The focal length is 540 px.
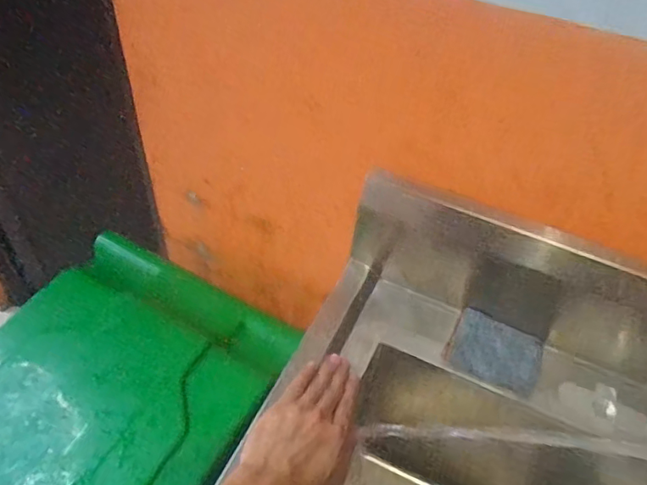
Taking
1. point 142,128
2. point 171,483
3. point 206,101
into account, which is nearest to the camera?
point 171,483

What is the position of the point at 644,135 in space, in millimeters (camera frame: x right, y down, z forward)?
(280, -94, 478)

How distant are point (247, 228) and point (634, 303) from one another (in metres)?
0.522

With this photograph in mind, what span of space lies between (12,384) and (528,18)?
70.6 centimetres

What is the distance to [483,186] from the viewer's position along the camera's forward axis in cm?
58.9

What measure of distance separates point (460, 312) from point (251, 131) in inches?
13.63

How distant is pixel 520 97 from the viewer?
0.508 meters

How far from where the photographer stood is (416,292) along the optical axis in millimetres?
679

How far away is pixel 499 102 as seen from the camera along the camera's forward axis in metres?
0.518

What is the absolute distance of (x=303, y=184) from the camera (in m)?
0.722

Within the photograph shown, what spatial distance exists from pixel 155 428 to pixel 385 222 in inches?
14.36

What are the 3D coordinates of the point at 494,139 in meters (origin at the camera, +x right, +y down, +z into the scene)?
(0.171, -0.103, 0.546)

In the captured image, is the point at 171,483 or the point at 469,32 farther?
the point at 171,483

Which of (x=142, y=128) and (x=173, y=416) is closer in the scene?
(x=173, y=416)

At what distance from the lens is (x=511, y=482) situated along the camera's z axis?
0.764m

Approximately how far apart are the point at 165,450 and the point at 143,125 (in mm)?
437

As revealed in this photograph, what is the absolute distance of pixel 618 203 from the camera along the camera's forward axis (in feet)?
1.738

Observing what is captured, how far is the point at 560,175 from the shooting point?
1.770ft

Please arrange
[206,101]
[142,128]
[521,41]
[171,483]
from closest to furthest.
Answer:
[521,41] < [171,483] < [206,101] < [142,128]

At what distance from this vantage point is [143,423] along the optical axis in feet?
2.127

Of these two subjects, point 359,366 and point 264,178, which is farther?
point 264,178

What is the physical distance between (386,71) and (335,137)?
10.8cm

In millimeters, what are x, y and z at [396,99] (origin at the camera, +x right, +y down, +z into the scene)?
(75, -148, 564)
